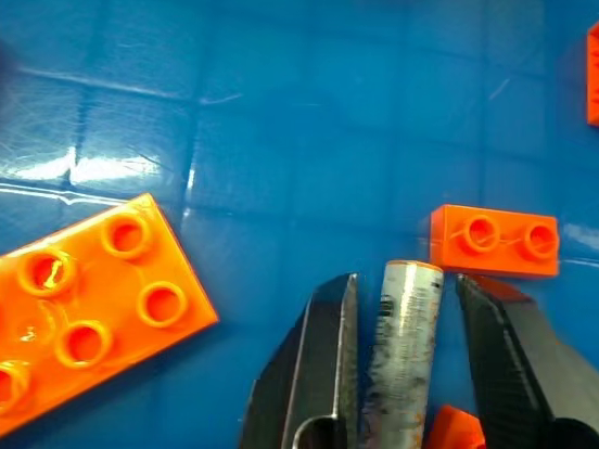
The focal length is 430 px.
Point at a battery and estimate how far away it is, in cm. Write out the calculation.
Pixel: (394, 410)
Opposite edges: (368, 369), (430, 377)
Apparent span = √((430 - 368)² + (377 - 369)²) = 63 px
Actual span ≈ 1.5 cm
Depth = focal length · actual span / apparent span = 430 · 1.5 / 63 = 10.2 cm
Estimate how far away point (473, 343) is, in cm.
8.4
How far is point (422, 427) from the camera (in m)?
0.100
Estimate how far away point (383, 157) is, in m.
0.122
